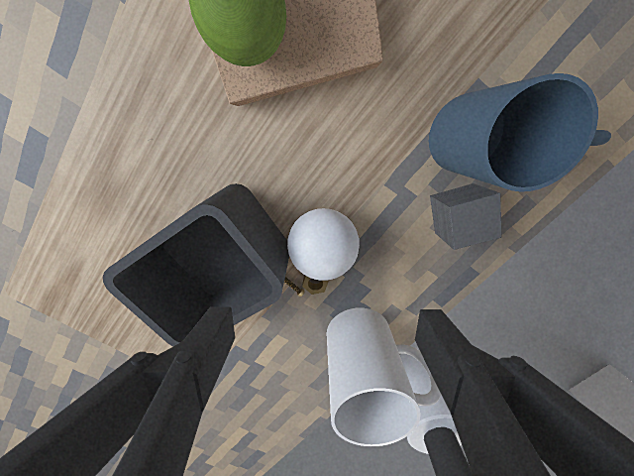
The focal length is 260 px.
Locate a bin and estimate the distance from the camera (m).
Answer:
(204,266), 0.287 m

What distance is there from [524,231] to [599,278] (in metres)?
1.660

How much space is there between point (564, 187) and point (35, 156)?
512 mm

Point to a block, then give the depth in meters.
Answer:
[467,215], 0.224 meters

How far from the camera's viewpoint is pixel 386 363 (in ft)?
0.793

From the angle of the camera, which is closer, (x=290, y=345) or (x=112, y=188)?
(x=112, y=188)

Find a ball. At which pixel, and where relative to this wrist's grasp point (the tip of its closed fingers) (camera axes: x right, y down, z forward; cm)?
(323, 244), offset (0.1, -3.5, 9.0)

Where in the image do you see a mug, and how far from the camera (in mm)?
(369, 369), 234 mm

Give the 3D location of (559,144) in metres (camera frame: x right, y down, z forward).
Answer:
(0.167, -0.065, 0.179)

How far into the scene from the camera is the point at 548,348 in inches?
60.41

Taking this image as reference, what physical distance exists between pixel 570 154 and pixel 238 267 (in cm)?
29.2

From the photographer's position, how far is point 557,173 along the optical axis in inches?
6.74

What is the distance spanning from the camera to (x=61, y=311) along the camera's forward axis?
1.030ft

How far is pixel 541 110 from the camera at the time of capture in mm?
188

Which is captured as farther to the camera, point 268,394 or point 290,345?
point 268,394

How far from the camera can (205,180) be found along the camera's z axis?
0.832 ft

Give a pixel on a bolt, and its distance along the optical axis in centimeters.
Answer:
(294,287), 29.3 centimeters

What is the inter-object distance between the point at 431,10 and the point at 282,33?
12.8 cm

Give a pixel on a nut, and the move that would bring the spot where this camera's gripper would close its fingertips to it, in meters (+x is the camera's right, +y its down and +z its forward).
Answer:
(314,287), offset (-0.007, 0.015, 0.173)

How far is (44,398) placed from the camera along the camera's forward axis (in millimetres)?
373

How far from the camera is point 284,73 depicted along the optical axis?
0.197 m

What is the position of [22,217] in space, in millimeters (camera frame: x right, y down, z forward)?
(-304, -21, 268)
